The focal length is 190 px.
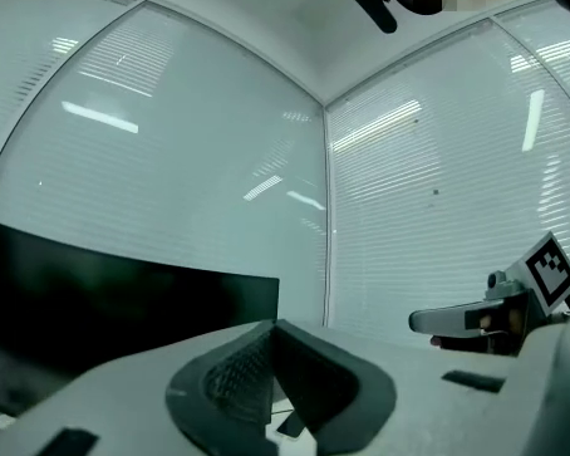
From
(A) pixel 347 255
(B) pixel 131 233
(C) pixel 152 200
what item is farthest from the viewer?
(A) pixel 347 255

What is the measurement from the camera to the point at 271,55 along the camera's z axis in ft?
3.009

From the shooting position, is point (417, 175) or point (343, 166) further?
point (343, 166)

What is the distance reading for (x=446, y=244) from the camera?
0.552m

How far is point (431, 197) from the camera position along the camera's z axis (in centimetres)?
61.8

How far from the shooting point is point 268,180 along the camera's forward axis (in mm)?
737

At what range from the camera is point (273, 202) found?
0.737 metres

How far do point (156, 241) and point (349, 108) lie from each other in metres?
1.203

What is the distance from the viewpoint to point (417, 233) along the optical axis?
2.090ft

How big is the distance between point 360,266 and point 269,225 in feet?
1.400

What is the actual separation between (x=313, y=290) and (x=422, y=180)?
638 mm

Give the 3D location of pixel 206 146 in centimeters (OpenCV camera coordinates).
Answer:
(-26.3, -27.9, 58.1)

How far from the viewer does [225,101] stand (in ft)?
2.164

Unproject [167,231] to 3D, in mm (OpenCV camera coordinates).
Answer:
(-322, 11, 466)

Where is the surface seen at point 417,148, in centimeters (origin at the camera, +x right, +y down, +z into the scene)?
(55.7, -32.7, 68.2)

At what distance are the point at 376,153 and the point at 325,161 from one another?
29.3 cm

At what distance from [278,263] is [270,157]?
0.436m

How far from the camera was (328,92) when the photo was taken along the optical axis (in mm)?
1163

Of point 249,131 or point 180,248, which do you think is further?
point 249,131

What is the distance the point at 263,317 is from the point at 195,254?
0.871 feet

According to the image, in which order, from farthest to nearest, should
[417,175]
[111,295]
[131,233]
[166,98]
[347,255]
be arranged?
[347,255]
[417,175]
[166,98]
[131,233]
[111,295]

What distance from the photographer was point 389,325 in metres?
0.625

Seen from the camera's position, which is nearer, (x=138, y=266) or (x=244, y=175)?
(x=138, y=266)
